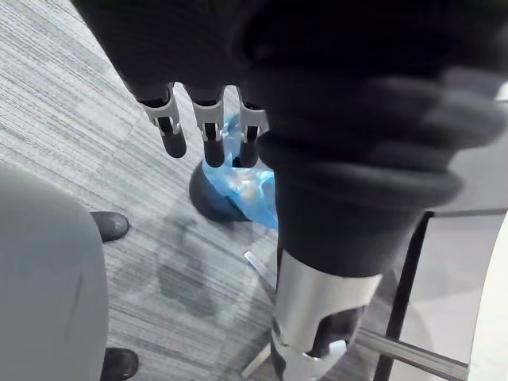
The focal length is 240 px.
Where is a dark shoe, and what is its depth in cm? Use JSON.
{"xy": [113, 226], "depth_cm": 50.9}
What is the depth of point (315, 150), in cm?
5.5
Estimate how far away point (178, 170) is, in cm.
60.3
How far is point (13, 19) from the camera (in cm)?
46.7
